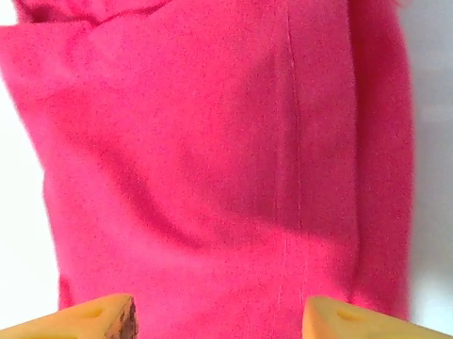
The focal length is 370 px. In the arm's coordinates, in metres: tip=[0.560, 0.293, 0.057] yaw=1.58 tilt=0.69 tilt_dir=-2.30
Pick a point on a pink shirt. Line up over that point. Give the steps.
Pink shirt: pixel (217, 142)
Where the gripper would land: (272, 279)
Offset right in the picture ≈ -0.017 m
Offset up in the picture ≈ 0.045 m
Picture right, in the arm's axes = (cos(yaw), sin(yaw)) = (cos(1.58), sin(1.58)) = (-0.009, 1.000)
Picture up, in the arm's axes = (-sin(yaw), cos(yaw)) = (-1.000, -0.009)
Move = offset right × picture right + offset up × picture up = -0.017 × (-0.009, 1.000) + 0.045 × (-1.000, -0.009) = (-0.045, -0.017) m
New position = tip + move = (0.560, 0.293) + (-0.045, -0.017) = (0.515, 0.276) m
Length of the move = √((-0.045)² + (-0.017)²) = 0.048 m
Lined up before moving (within 0.02 m)? 0.048 ≥ 0.02, so no
